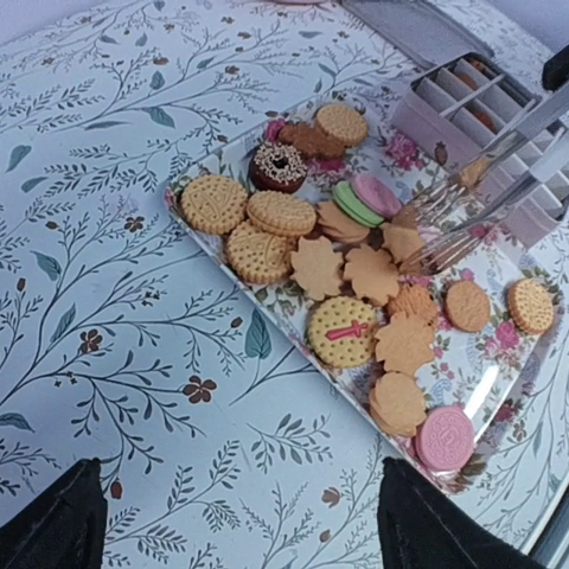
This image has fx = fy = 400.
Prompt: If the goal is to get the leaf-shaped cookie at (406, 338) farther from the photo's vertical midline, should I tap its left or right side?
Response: left

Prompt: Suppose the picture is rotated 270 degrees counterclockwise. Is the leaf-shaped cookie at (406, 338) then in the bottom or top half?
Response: bottom

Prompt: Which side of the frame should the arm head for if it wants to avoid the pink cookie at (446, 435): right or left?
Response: left

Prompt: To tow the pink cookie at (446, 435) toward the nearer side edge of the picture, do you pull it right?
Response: yes

